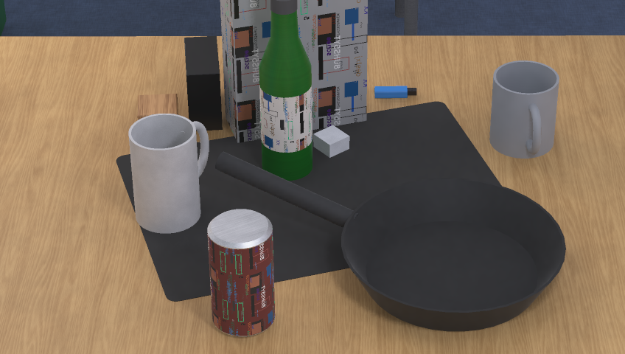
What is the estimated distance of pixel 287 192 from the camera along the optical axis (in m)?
1.854

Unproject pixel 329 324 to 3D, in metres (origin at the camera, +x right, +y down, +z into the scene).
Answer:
(0.018, 0.155, 1.751)

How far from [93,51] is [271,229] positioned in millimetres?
625

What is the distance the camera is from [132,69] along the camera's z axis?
2.180 metres

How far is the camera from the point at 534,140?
194.5 centimetres

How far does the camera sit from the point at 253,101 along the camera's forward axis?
2007mm

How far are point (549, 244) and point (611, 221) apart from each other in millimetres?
119

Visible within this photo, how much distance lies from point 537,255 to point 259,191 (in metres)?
0.339

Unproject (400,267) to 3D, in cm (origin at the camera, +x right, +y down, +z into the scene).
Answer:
(9.6, 9.8, 182.3)

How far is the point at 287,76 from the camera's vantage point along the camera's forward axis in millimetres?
1888

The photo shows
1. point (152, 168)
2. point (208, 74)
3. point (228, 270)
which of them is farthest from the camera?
point (208, 74)

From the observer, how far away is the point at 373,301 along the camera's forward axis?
5.849 feet

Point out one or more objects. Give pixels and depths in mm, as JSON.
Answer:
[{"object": "can", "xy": [242, 272], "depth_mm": 1683}, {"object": "bottle", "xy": [286, 97], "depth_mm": 1902}]

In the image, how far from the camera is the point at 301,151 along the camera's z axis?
6.397 ft

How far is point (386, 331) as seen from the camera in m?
1.741

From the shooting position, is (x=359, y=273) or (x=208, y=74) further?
(x=208, y=74)

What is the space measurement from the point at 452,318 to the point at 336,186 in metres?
0.304

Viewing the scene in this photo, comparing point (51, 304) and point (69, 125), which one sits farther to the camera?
point (69, 125)
